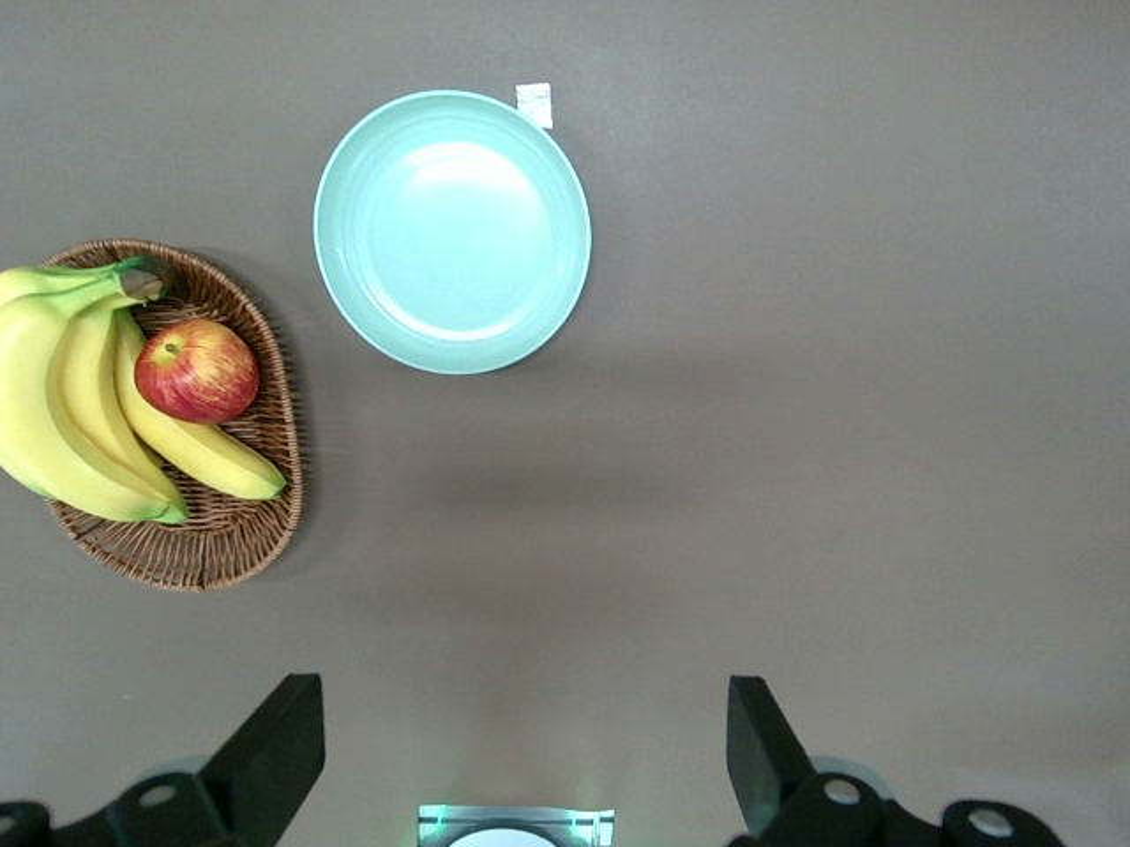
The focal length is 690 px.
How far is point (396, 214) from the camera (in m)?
0.503
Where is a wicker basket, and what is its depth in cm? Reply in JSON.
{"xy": [230, 539], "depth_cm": 57.0}
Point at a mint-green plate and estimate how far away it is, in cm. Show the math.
Location: (452, 230)
Edge pixels: (452, 92), (452, 373)
Size in the image = 373 - 92 = 281 px
True size ≈ 19.7 cm
Distance from the camera = focal length × true size / size in the image = 690 × 19.7 / 281 = 48.4 cm
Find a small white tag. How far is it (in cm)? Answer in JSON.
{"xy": [535, 104], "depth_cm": 48.7}
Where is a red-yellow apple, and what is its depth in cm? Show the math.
Location: (195, 371)
Edge pixels: (196, 320), (196, 422)
Size in the image = 422 - 320 = 102 px
True size ≈ 7.2 cm
Distance from the camera = focal length × true size / size in the image = 690 × 7.2 / 102 = 48.7 cm
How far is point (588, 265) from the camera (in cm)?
50.7
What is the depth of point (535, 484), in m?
0.574
